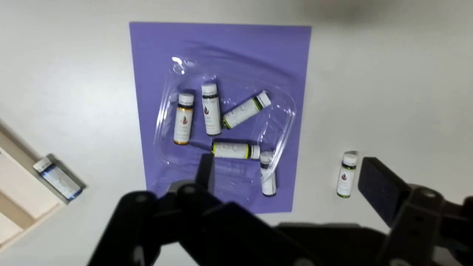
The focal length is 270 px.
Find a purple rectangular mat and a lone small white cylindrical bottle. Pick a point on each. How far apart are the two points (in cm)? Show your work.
Purple rectangular mat: at (222, 33), depth ≈ 39.1 cm
Lone small white cylindrical bottle: at (346, 175), depth ≈ 46.6 cm
Gap across the image ≈ 30.1 cm
Depth gap = 46.6 − 39.1 = 7.5 cm
Distance = √(gap across the image² + depth gap²) = √(30.1² + 7.5²) = 31.0 cm
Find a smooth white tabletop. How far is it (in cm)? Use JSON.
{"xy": [387, 92], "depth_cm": 44.5}
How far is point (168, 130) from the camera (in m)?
0.43
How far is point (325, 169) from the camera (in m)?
0.48
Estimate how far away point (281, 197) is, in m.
0.49
